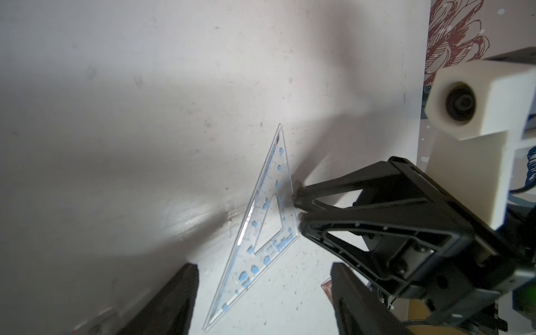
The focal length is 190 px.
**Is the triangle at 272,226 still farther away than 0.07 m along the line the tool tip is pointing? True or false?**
false

